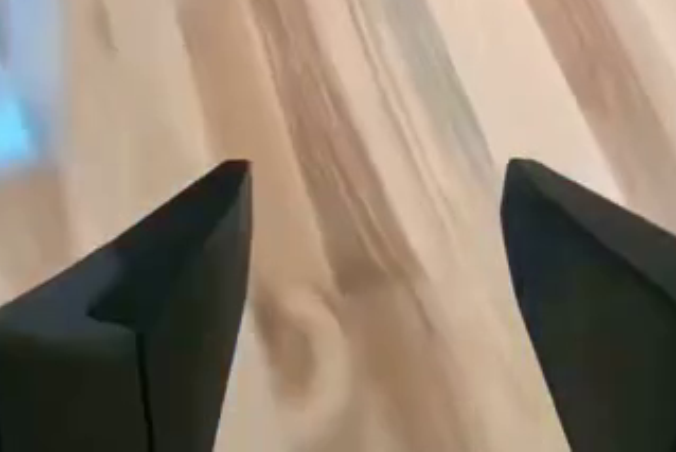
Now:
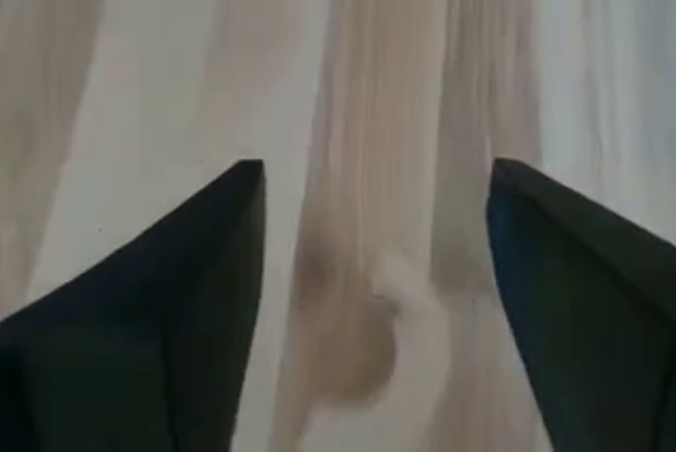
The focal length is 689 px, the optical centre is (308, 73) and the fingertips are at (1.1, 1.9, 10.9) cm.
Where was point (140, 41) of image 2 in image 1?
[101, 229]
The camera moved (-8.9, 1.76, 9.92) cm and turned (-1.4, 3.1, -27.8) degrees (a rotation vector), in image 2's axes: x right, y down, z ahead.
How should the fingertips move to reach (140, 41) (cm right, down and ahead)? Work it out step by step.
Same point in image 1: (101, 229)
Lens distortion: small
Without the rotation = (101, 229) rotated by (1.4, -3.1, 27.8) degrees = (16, 90)
Shift in x = 16 - 140 = -124 px
Pixels from centre = 16 - 308 = -292 px
Depth = (focal length · move right - pixels from centre · move ahead) / shift = (689 · (-8.9) - (-292) · 9.92) / (-124) = (-6132.1 - (-2896.64)) / (-124) = -3235.46 / (-124) = 26.1 cm
Right of the camera = (x - centre x) · depth / focal length = (140 - 308) · 26.1 / 689 = -6.4 cm
Down from the camera = (y - centre y) · depth / focal length = (41 - 73) · 26.1 / 689 = -1.2 cm
From the fingertips = (right, down, depth) - fingertips = (-6.4, -1.2, 26.1) - (1.1, 1.9, 10.9) = (-7.5, -3.1, 15.2) cm
Would the fingertips close on that exact spot? no
